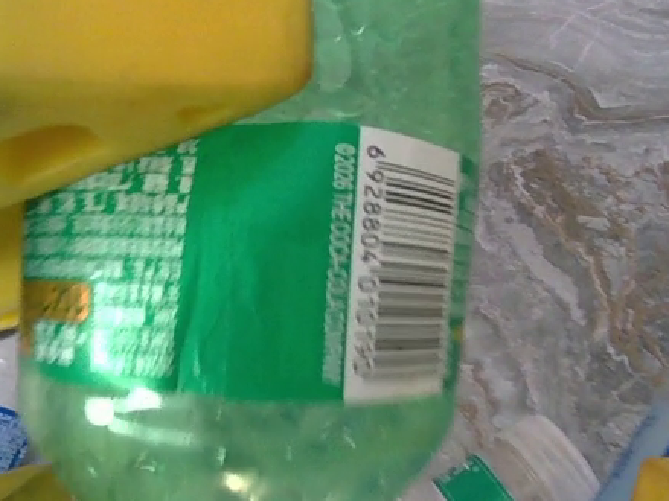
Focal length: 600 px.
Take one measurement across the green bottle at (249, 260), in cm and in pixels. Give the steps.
True span ~ 5.6 cm
Edges: (26, 244), (467, 276)
Span in pixels = sqrt((467 - 26)**2 + (276 - 244)**2) = 442 px
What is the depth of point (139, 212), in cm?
6.5
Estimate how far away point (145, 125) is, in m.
0.058
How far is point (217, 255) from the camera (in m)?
0.064
